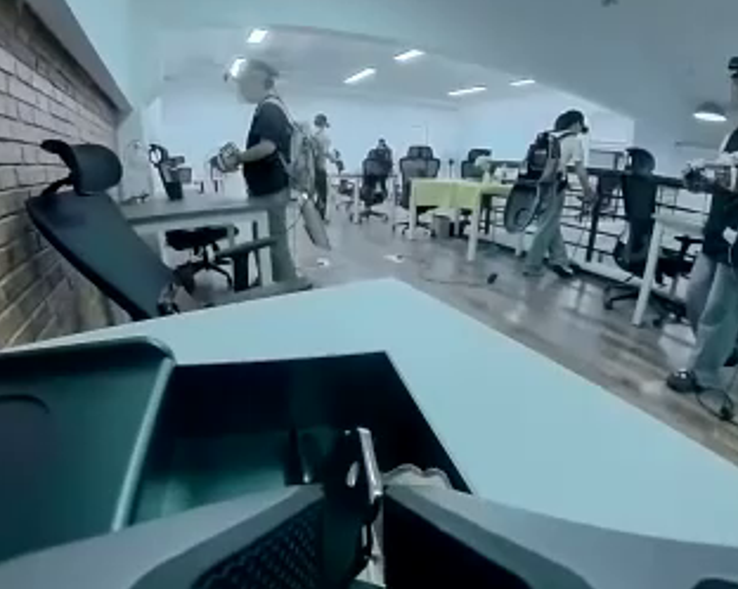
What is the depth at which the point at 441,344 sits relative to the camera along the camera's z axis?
0.37m

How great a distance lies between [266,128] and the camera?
190.9cm

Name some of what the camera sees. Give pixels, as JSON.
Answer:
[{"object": "box", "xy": [259, 426]}]

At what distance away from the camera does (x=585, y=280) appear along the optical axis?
10.370 ft

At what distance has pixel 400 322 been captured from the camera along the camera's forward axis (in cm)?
41.3

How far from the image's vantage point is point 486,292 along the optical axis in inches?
110.89

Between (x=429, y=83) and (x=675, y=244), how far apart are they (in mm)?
3872

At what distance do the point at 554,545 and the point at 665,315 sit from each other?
3.14m

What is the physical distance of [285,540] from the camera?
0.247 feet

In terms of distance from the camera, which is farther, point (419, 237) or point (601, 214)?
point (419, 237)

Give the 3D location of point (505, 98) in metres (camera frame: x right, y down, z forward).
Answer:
(2.018, -2.950, 4.812)

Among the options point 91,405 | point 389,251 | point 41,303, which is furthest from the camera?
point 389,251

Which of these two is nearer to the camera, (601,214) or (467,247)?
(601,214)

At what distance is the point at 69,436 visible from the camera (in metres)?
0.13

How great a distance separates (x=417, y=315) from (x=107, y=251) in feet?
2.87

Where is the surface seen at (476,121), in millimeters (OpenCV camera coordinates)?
(1562, -2534, 4853)

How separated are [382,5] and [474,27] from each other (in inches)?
41.63

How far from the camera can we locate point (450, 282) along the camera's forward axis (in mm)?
3012
